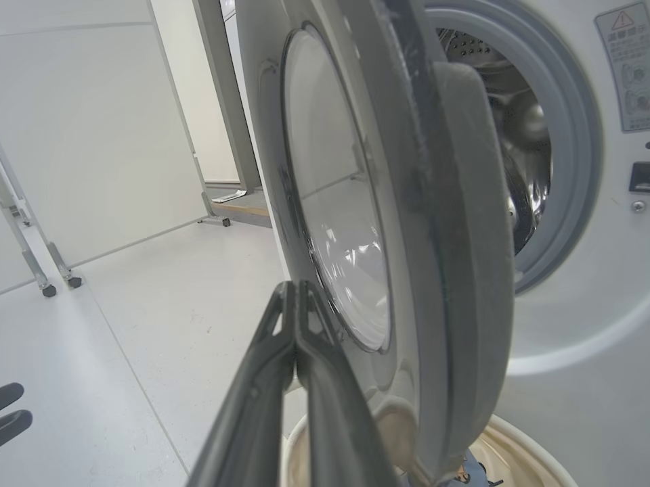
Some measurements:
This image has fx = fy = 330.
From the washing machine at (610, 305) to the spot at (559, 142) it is 14.3 centimetres.
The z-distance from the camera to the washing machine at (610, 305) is 29.1 centimetres.
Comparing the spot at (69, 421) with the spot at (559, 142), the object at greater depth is the spot at (69, 421).
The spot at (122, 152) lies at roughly 172.5 centimetres from the camera.
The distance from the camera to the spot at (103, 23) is 153.0 centimetres.
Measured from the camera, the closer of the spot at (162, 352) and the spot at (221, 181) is the spot at (162, 352).
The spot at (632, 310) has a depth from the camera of 27.7 centimetres.
